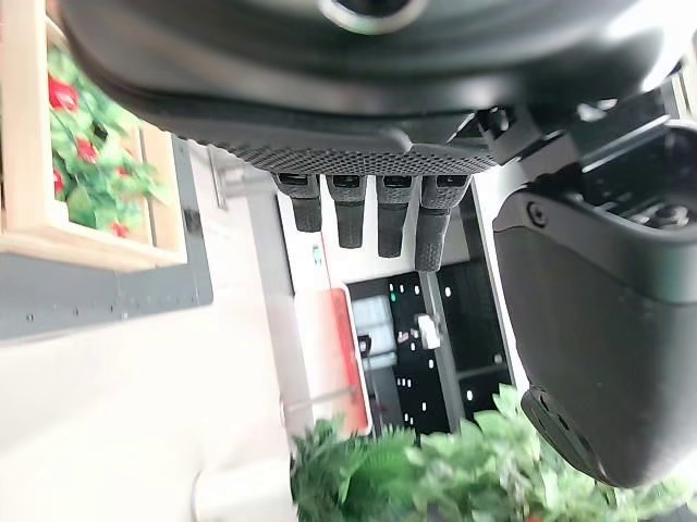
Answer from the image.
**Question:** So how far away from us is the spot at pixel x=674, y=145 in this picture? (in centimetres)
**Answer:** approximately 5.3 centimetres

**Question:** I'd like the distance from the camera to the spot at pixel x=581, y=272. (in centimetres)
**Answer:** approximately 6.2 centimetres

**Question:** Which is closer: the spot at pixel x=57, y=282, the spot at pixel x=415, y=149?
**Answer:** the spot at pixel x=415, y=149

**Question:** How far is the spot at pixel x=551, y=291 from me, looking through this camera? (in centimetres)
**Answer:** approximately 7.1 centimetres

**Question:** What is the depth value of the spot at pixel x=560, y=156? (in centimetres)
**Answer:** approximately 6.0 centimetres

